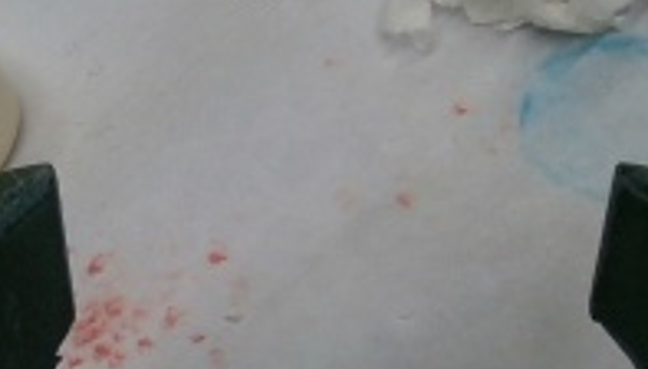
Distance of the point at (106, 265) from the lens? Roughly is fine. I'd estimate 17 cm.
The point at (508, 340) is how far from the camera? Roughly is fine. Depth: 14 cm.
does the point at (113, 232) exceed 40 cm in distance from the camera no
